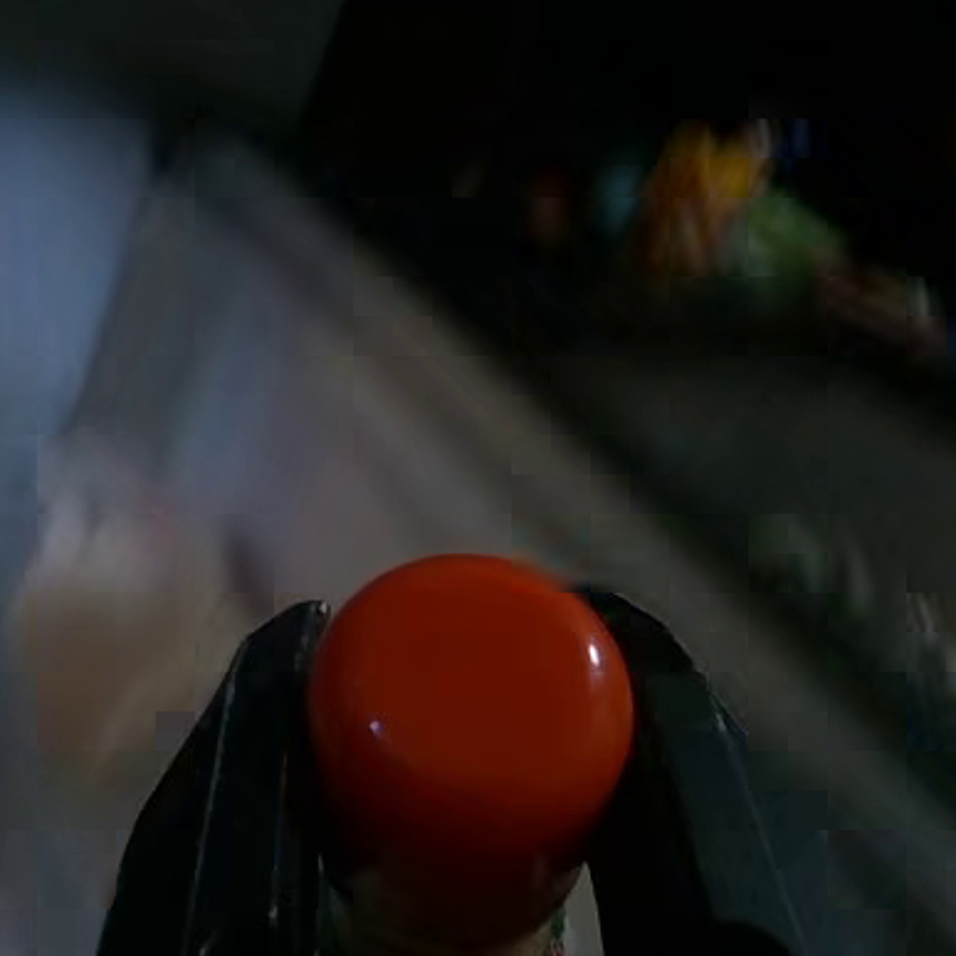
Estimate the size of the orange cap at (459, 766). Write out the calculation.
Real size ≈ 2.7 cm
Opposite edges: (435, 891), (501, 559)
Apparent size = √((501 − 435)² + (891 − 559)²) = 338 px
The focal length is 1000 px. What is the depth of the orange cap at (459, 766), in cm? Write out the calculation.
Depth = focal length × real size ÷ apparent size = 1000 × 2.7 ÷ 338 = 8.0 cm
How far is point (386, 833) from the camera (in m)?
0.073
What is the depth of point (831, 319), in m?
1.045
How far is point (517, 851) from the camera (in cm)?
7.2
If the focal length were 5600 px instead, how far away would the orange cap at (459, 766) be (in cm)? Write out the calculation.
Depth = focal length × real size ÷ apparent size = 5600 × 2.7 ÷ 338 = 44.7 cm
